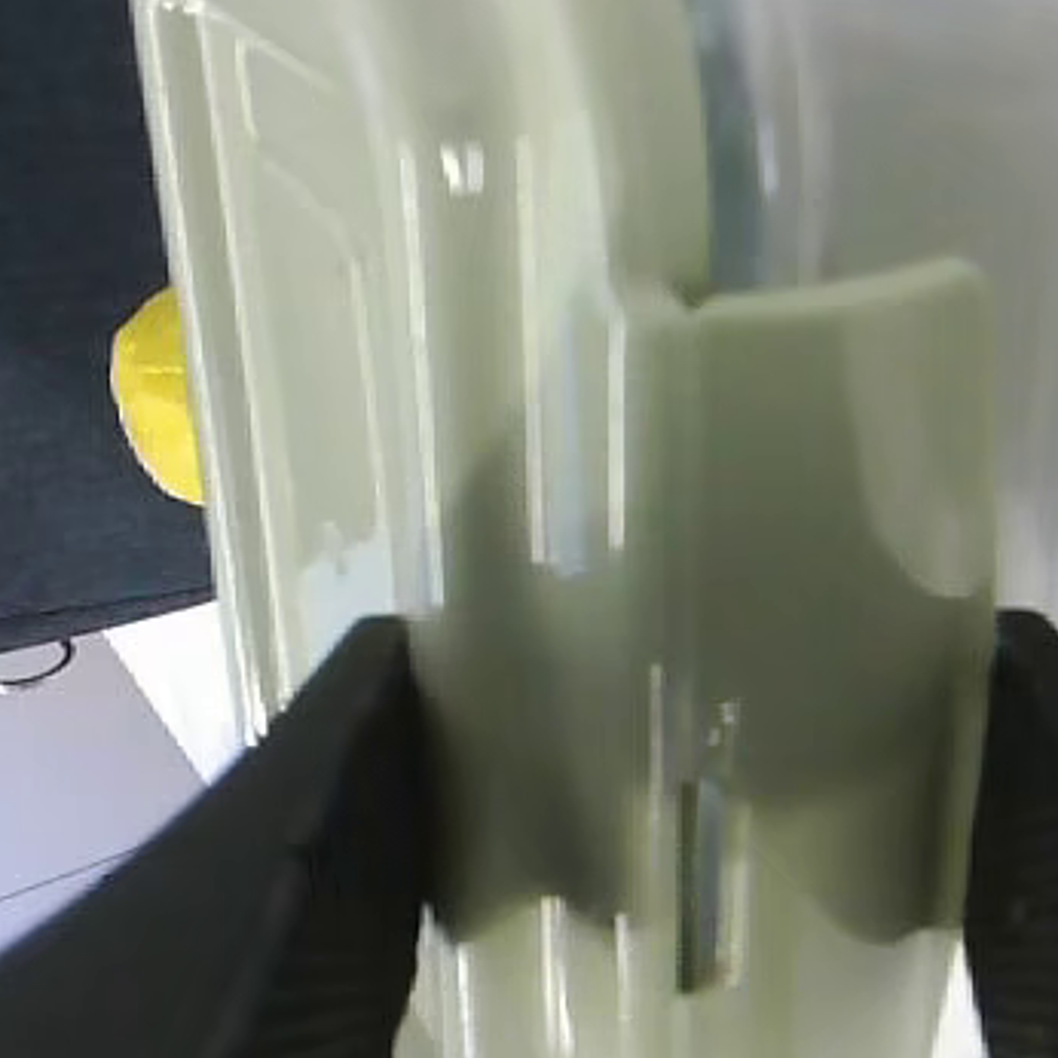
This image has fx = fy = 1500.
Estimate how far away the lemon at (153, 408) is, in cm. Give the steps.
Real size: about 3.6 cm
Edges: (140, 311), (166, 492)
Size in the image = sqrt((166 - 140)^2 + (492 - 311)^2) = 183 px
Depth = focal length * real size / size in the image = 1500 * 3.6 / 183 = 29.5 cm
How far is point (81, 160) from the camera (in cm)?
36.8
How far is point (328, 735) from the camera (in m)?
0.095
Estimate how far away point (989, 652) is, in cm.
10.7
